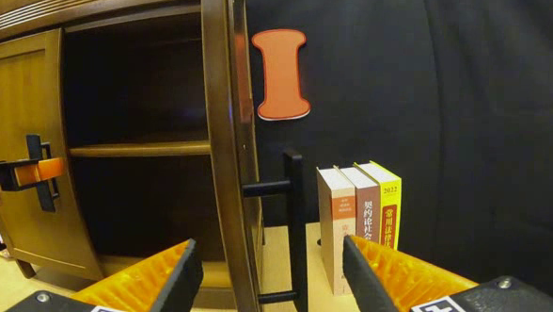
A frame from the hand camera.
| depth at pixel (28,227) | 46 cm |
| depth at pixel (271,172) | 98 cm |
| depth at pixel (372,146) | 98 cm |
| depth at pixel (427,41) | 91 cm |
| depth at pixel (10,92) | 39 cm |
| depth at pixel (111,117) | 71 cm |
